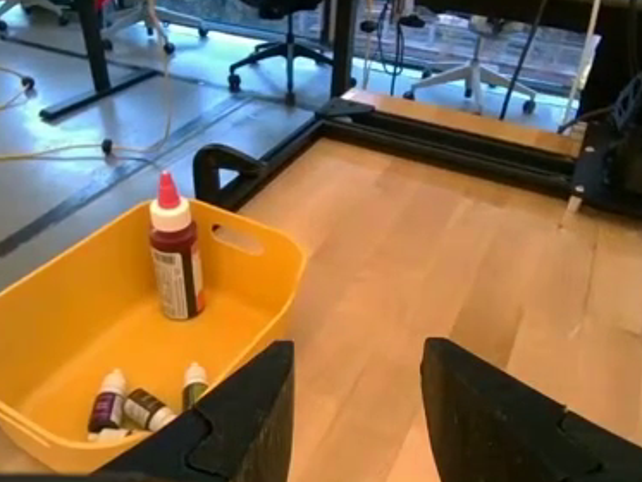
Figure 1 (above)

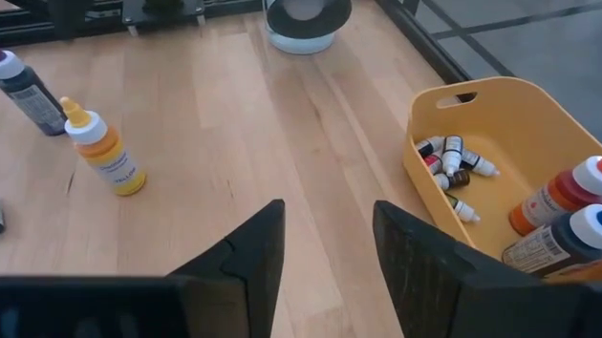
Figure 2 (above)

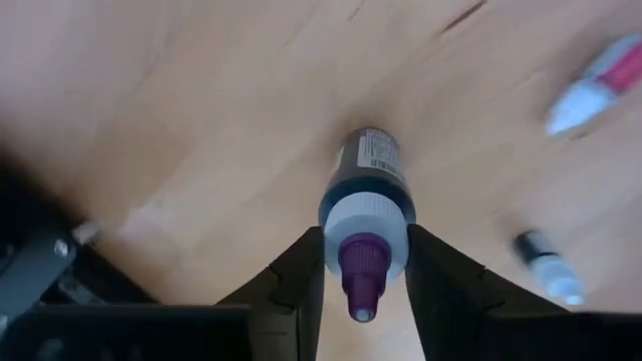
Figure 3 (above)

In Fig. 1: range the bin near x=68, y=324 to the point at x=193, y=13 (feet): 12.2
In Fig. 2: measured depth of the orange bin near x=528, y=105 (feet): 1.0
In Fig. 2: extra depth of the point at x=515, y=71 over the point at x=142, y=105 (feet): 4.6
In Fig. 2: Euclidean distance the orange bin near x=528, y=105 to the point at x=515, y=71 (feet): 6.1
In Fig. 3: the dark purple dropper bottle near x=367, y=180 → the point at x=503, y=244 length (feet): 0.5
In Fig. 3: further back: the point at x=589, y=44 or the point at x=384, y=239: point at x=589, y=44
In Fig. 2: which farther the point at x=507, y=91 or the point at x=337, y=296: point at x=507, y=91
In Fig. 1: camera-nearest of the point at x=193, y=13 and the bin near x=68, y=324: bin near x=68, y=324
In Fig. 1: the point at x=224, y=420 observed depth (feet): 0.2
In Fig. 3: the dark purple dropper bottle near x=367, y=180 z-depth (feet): 0.3
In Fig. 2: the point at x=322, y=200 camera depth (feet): 1.1
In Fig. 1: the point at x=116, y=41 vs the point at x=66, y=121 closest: point at x=66, y=121
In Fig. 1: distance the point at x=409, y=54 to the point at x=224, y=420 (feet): 11.3
